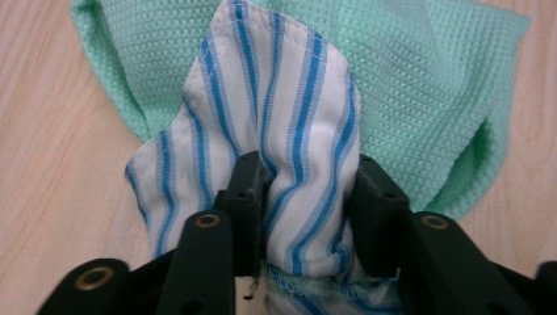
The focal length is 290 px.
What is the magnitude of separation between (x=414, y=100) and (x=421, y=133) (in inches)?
0.45

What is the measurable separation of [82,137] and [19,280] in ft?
0.193

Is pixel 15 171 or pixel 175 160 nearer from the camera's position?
pixel 175 160

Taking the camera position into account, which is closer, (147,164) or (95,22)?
(147,164)

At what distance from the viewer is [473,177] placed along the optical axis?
0.097m

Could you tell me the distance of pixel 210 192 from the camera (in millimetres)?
90

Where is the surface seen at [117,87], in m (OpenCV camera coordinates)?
(-0.063, -0.027, 0.111)

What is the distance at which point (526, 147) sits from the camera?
0.117 meters

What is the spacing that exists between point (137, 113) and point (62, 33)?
6.6cm

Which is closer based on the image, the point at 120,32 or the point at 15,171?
the point at 120,32

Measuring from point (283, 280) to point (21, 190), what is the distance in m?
0.112

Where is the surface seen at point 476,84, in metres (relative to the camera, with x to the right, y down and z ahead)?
(0.068, -0.025, 0.096)

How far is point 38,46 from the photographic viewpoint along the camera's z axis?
0.412 feet

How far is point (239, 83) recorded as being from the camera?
0.283ft

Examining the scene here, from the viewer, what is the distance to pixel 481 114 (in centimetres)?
9.4

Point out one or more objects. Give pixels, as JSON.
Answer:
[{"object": "striped cloth", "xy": [276, 118]}]

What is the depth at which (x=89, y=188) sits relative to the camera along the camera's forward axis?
0.114m

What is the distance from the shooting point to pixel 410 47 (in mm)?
93
